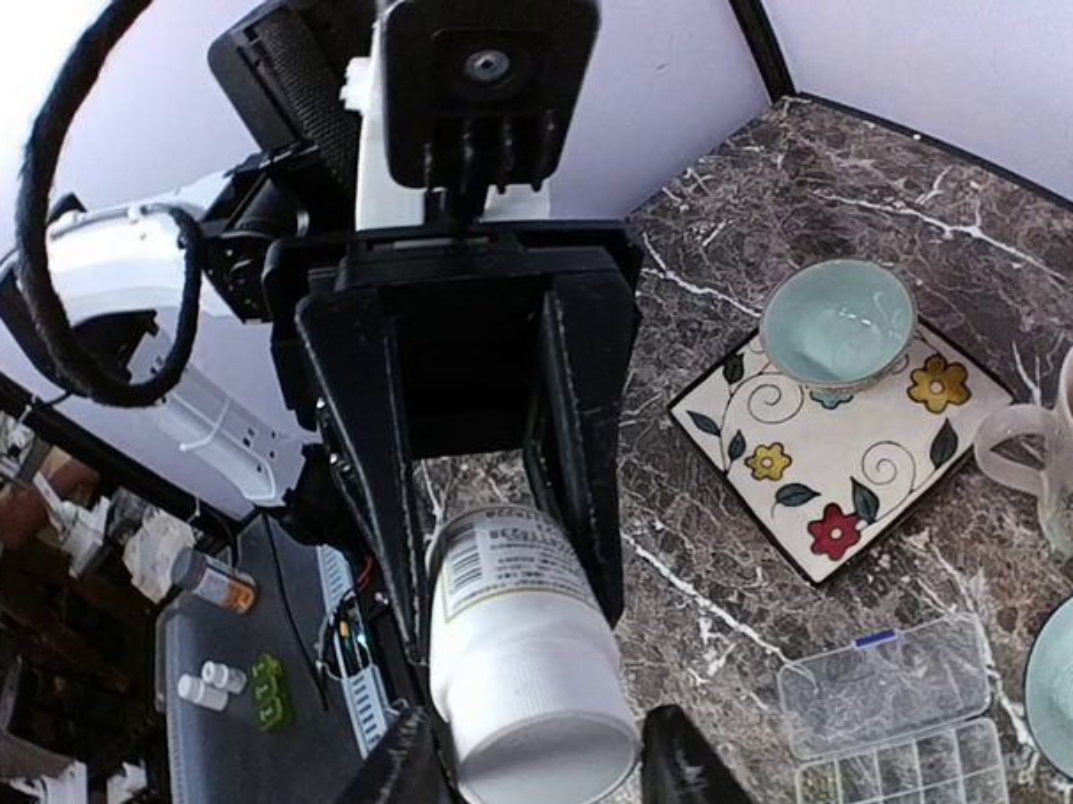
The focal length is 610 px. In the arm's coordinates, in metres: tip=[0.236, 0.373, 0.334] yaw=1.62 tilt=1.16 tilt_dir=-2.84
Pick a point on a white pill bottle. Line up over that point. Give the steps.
White pill bottle: at (524, 672)
Going straight down, the gripper lands at: (539, 734)
Gap right in the picture ~ 0.007 m (measured in the arm's xy plane; from this camera angle, the point appears left of the landing spot)
Gap up in the picture ~ 0.007 m
Picture right, in the arm's axes = (cos(yaw), sin(yaw)) = (cos(1.62), sin(1.62)) = (-0.049, 0.999)
Picture up, in the arm's axes = (-sin(yaw), cos(yaw)) = (-0.999, -0.049)
Move = gap right * picture right + gap up * picture up = 0.007 * (-0.049, 0.999) + 0.007 * (-0.999, -0.049) = (-0.007, 0.007) m
Goal = tip + move = (0.236, 0.373) + (-0.007, 0.007) = (0.229, 0.380) m
Distance to move = sqrt((-0.007)**2 + 0.007**2) = 0.010 m
Already lined up (within 0.02 m)? 0.010 < 0.02, so yes
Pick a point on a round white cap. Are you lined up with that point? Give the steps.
Round white cap: at (544, 730)
Going straight down, the gripper lands at: (539, 734)
Gap right in the picture ~ 0.011 m
Gap up in the picture ~ -0.003 m
Picture right, in the arm's axes = (cos(yaw), sin(yaw)) = (cos(1.62), sin(1.62)) = (-0.049, 0.999)
Picture up, in the arm's axes = (-sin(yaw), cos(yaw)) = (-0.999, -0.049)
Move = gap right * picture right + gap up * picture up = 0.011 * (-0.049, 0.999) + (-0.003) * (-0.999, -0.049) = (0.002, 0.011) m
Goal = tip + move = (0.236, 0.373) + (0.002, 0.011) = (0.238, 0.384) m
Distance to move = sqrt(0.002**2 + 0.011**2) = 0.011 m
Lined up (within 0.02 m)? 0.011 < 0.02, so yes
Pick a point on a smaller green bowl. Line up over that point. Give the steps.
Smaller green bowl: at (840, 319)
Going straight down, the gripper lands at: (539, 734)
Gap right in the picture ~ 0.109 m
Gap up in the picture ~ 0.308 m
Picture right, in the arm's axes = (cos(yaw), sin(yaw)) = (cos(1.62), sin(1.62)) = (-0.049, 0.999)
Picture up, in the arm's axes = (-sin(yaw), cos(yaw)) = (-0.999, -0.049)
Move = gap right * picture right + gap up * picture up = 0.109 * (-0.049, 0.999) + 0.308 * (-0.999, -0.049) = (-0.313, 0.094) m
Goal = tip + move = (0.236, 0.373) + (-0.313, 0.094) = (-0.077, 0.467) m
Distance to move = sqrt((-0.313)**2 + 0.094**2) = 0.327 m
Already lined up (within 0.02 m)? 0.327 >= 0.02, so no
